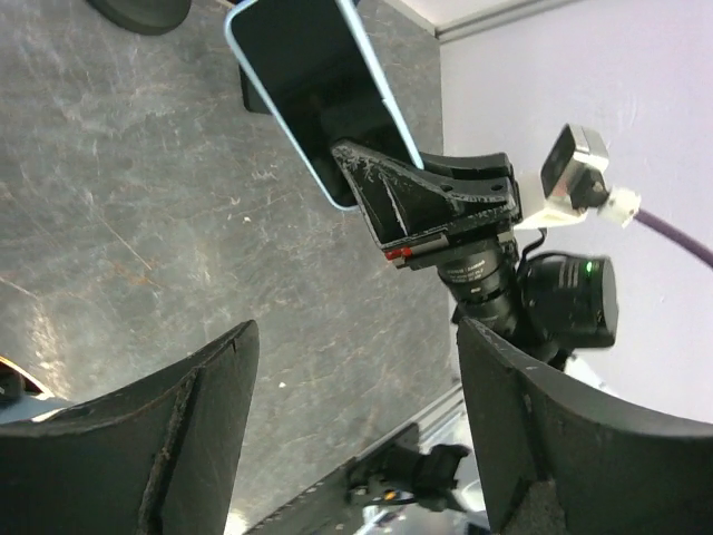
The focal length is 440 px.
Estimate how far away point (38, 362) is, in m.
0.330
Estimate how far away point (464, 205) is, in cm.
28.8
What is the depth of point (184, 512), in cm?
8.6
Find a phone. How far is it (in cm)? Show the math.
Pixel: (305, 55)
Edges: (274, 116), (378, 61)
Apparent size = √((378 − 274)² + (116 − 61)²) = 118 px
Physical size ≈ 7.6 cm
Depth = focal length × physical size ÷ apparent size = 440 × 7.6 ÷ 118 = 28.3 cm
